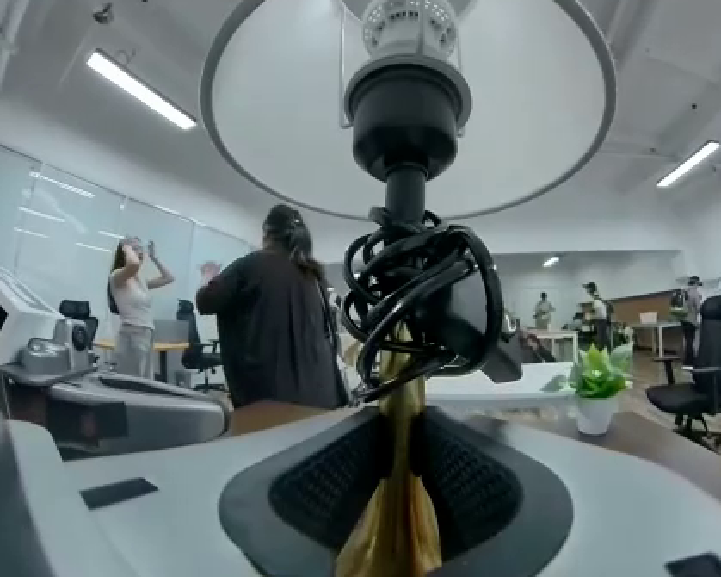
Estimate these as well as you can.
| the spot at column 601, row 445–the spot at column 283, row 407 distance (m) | 0.91 |
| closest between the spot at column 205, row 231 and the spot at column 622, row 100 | spot at column 622, row 100 |
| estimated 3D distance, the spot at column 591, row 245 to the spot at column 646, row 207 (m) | 1.36 |
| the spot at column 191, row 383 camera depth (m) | 3.06 |
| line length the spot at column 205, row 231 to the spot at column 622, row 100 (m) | 5.64 |
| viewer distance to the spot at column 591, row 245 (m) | 3.12 |
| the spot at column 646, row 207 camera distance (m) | 2.65 |
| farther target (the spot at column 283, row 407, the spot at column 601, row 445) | spot at column 283, row 407 |
